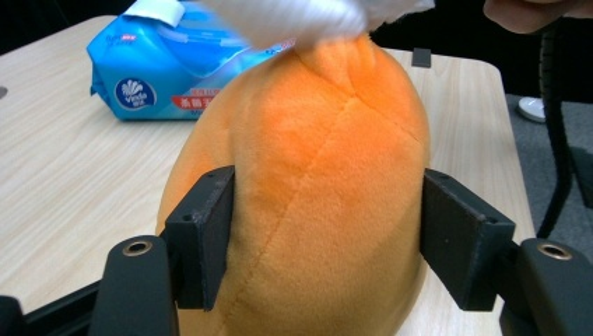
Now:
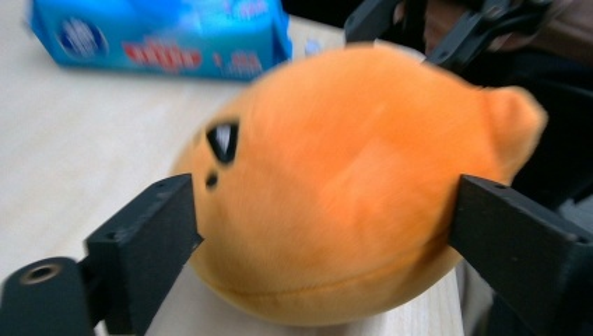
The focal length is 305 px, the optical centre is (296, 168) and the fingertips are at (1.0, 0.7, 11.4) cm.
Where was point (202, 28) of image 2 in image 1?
[241, 68]
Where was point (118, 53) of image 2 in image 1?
[168, 105]
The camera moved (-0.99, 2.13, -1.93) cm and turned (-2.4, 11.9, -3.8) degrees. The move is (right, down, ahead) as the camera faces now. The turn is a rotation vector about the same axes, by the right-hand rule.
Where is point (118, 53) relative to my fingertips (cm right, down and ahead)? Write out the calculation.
Same point in image 1: (168, 105)
Lens distortion: small
Corrected for the turn = (168, 105) rotated by (2.4, -11.9, 3.8) degrees = (89, 71)
Parallax in x = 89 - 118 = -29 px
Pixels from centre = 89 - 296 = -207 px
Depth = (focal length * move right - pixels from centre * move ahead) / parallax = (305 * (-0.99) - (-207) * (-1.93)) / (-29) = (-301.95 - 399.51) / (-29) = -701.46 / (-29) = 24.2 cm
Right of the camera: about -14.3 cm
Down from the camera: about -9.2 cm
From the fingertips = (right, down, depth) - fingertips = (-14.3, -9.2, 24.2) - (1.0, 0.7, 11.4) = (-15.3, -9.9, 12.8) cm
Is that point where the fingertips would close? no
